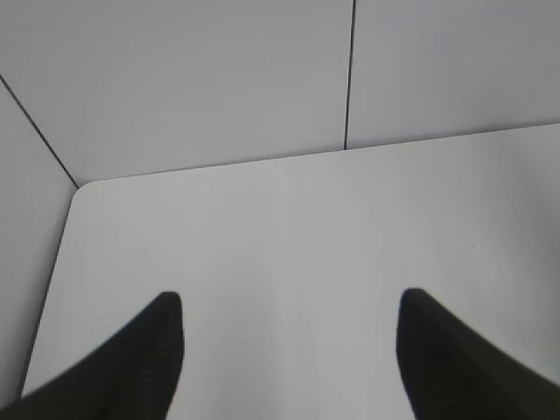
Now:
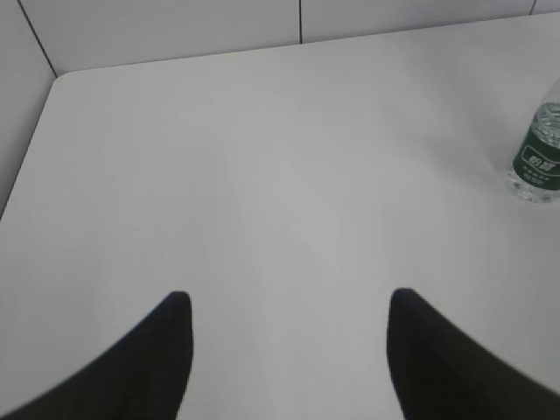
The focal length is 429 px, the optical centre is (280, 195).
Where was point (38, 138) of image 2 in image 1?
[60, 279]
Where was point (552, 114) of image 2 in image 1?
out of view
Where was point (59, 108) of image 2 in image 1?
[82, 234]
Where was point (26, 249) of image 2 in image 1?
out of view
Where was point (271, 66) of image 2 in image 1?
[311, 183]
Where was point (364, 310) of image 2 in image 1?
out of view
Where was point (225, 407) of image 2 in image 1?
out of view
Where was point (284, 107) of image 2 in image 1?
[329, 246]
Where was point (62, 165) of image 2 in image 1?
[86, 322]
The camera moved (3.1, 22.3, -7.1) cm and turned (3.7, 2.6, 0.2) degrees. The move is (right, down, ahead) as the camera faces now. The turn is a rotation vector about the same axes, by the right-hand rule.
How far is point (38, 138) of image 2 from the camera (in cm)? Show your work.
Match in image 1: (60, 279)
Lens distortion: small
With the camera's turn undone = (60, 279) rotated by (-3.7, -2.6, -0.2) degrees = (32, 312)
Shift in y = 312 - 138 = 174 px
Pixels from centre = 312 - 195 = 117 px
Depth = (focal length · move down - pixels from centre · move ahead) / shift = (429 · 22.3 - 117 · (-7.1)) / 174 = (9566.7 - (-830.7)) / 174 = 10397.4 / 174 = 59.8 cm
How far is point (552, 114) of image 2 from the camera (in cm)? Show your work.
Match in image 1: out of view, so can't triangulate
Estimated depth ≈ 42.0 cm
